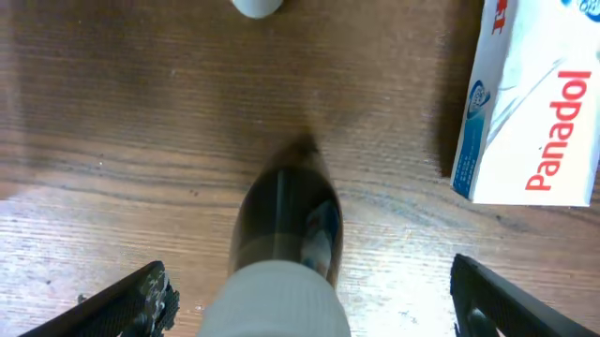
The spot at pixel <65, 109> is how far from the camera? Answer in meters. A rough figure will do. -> The estimated depth of the spot at pixel <65, 109> from the camera is 0.15 m.
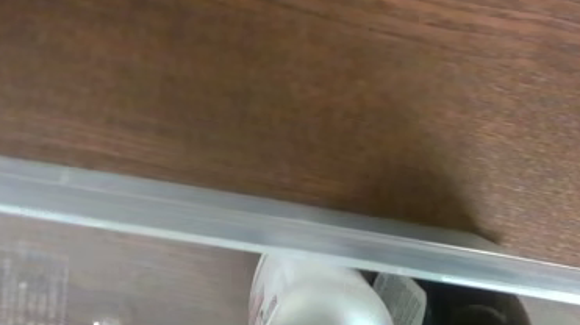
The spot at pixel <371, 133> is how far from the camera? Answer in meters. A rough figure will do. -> The estimated depth of the spot at pixel <371, 133> from the camera is 0.19 m.
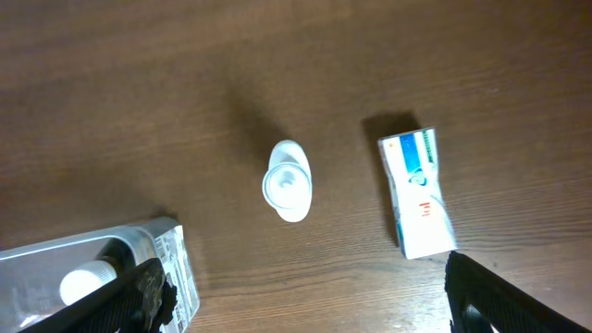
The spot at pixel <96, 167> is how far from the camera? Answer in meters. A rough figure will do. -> The estimated depth of the spot at pixel <96, 167> from the camera is 0.33 m.
